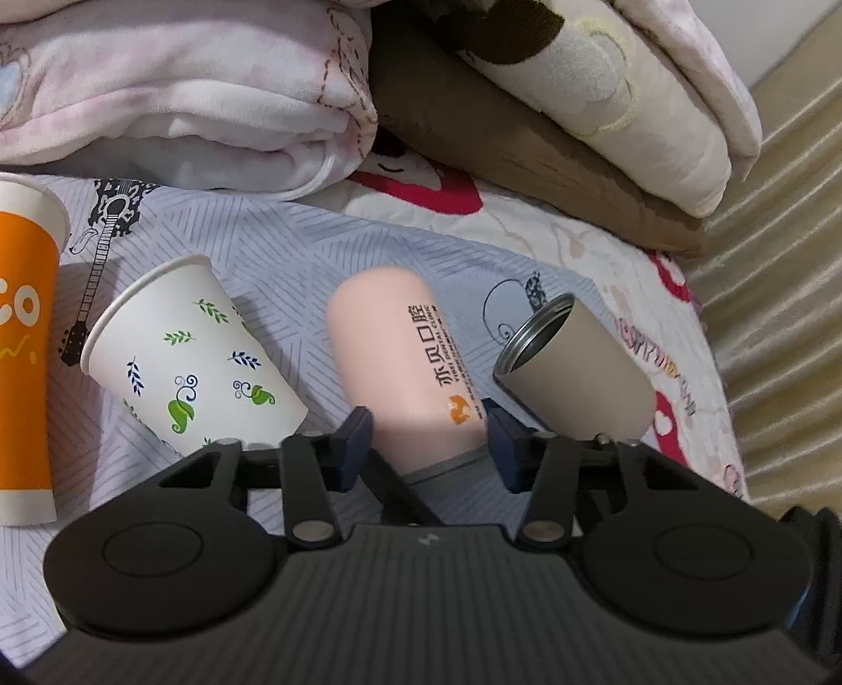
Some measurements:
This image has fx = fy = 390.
Input: Mirror this picture across its horizontal midline: is the tan metal-rimmed cup at column 574, row 374 now left or right of centre?
a) right
b) left
Output: a)
Input: Which sideways nudge to the tan metal-rimmed cup at column 574, row 374 is the risky one with the white leaf-print paper cup at column 190, row 359 nearby, left or right from the camera's view?
a) right
b) left
Output: b)
Input: If both were identical tools, which would look larger to this wrist camera, the white leaf-print paper cup at column 190, row 359 or the pink cup at column 400, row 348?
a) the white leaf-print paper cup
b) the pink cup
Output: a)
